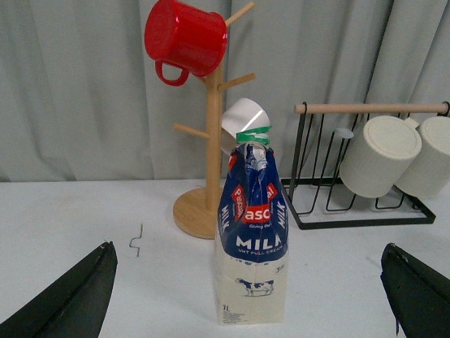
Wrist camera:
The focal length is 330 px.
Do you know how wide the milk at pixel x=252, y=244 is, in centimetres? 6.9 cm
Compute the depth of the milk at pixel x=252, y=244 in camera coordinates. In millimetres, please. 278 mm
